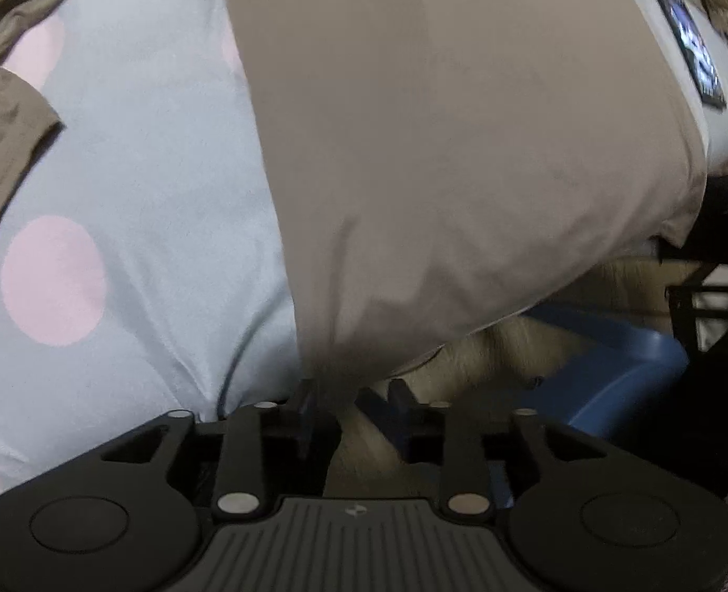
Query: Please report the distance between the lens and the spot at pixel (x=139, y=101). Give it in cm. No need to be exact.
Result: 16 cm
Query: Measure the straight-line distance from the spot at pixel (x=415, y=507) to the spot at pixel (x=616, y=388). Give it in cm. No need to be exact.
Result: 29 cm
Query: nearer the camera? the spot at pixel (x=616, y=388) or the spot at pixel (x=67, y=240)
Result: The spot at pixel (x=67, y=240)
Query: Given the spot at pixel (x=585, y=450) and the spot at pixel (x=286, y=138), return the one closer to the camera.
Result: The spot at pixel (x=585, y=450)
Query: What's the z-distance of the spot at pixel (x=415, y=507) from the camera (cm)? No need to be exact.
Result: 6 cm
